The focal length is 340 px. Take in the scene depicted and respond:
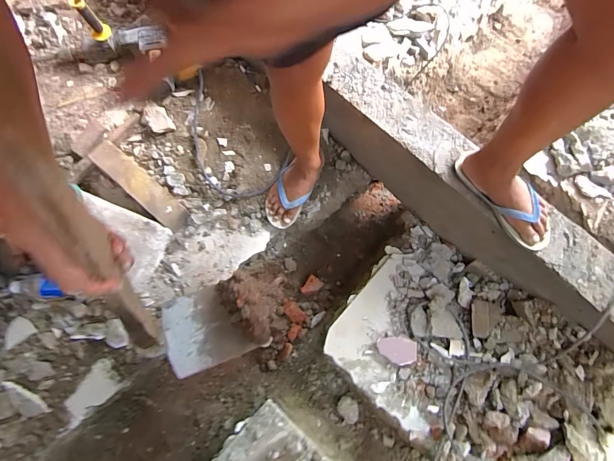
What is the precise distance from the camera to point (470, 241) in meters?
0.906

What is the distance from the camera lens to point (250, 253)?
0.979 m

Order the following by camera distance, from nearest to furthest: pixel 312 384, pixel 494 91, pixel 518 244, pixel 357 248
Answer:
pixel 518 244
pixel 312 384
pixel 357 248
pixel 494 91

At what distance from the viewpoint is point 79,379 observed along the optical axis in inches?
34.64

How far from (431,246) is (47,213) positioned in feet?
2.904

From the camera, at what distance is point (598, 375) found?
786 millimetres

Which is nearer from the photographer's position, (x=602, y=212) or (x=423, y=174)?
(x=423, y=174)

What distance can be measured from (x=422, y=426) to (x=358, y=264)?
19.02 inches

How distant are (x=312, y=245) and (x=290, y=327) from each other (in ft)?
0.893

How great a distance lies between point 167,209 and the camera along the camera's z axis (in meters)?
0.933

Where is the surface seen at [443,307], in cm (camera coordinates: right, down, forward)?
(35.3, 19.9, 88.5)

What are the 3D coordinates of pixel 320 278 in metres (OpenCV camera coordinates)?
(0.041, 0.152, 1.089)

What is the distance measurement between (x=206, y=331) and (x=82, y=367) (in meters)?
0.378

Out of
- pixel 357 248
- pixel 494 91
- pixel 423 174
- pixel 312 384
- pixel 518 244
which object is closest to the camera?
pixel 518 244

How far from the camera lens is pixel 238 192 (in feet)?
3.298

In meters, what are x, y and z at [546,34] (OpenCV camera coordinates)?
(1.056, -0.865, 1.508)

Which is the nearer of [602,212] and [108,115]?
[602,212]

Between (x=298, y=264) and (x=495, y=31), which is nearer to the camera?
(x=298, y=264)

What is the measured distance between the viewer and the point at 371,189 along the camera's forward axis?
124.7 centimetres

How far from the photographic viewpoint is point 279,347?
103.8 cm

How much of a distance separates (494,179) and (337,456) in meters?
0.810

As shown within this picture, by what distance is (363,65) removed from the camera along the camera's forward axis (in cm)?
90.0

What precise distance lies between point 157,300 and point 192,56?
883mm
